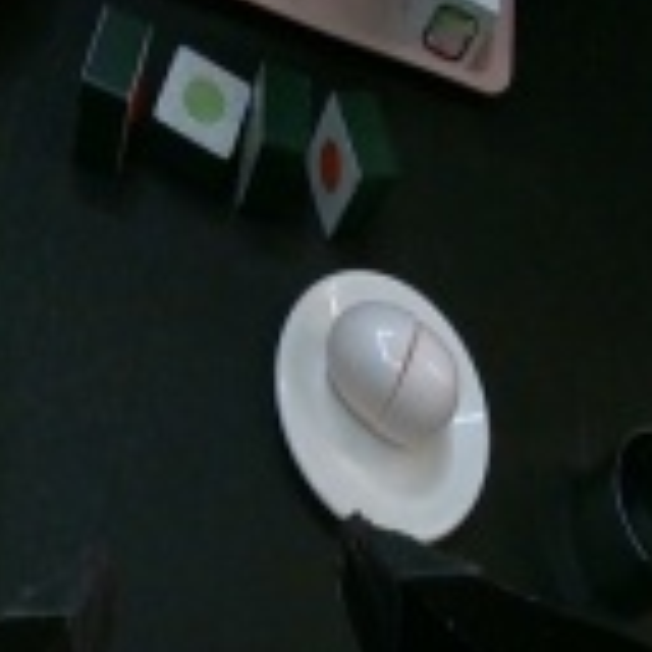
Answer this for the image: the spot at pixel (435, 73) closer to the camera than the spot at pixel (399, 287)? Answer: no
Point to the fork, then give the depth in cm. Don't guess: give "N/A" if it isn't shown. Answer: N/A
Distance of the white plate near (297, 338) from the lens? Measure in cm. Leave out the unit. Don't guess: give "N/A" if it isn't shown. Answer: 35.3
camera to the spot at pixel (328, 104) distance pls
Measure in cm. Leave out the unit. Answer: 39.0
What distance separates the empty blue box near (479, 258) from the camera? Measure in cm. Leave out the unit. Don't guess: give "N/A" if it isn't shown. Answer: N/A
